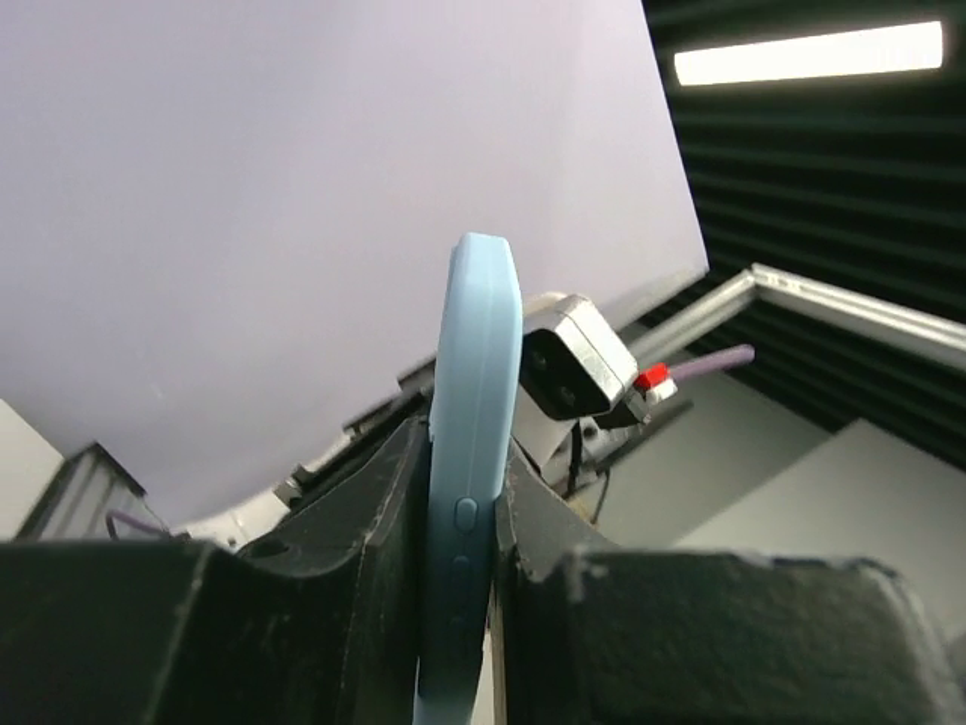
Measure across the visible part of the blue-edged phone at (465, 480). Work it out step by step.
Actual size ~ 1.2 cm
Opposite edges: (431, 477), (501, 484)
Size in the image = sqrt((501 - 431)**2 + (484 - 477)**2) = 70 px
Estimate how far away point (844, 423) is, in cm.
308.4
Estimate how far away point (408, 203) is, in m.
0.77
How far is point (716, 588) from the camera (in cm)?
3.3
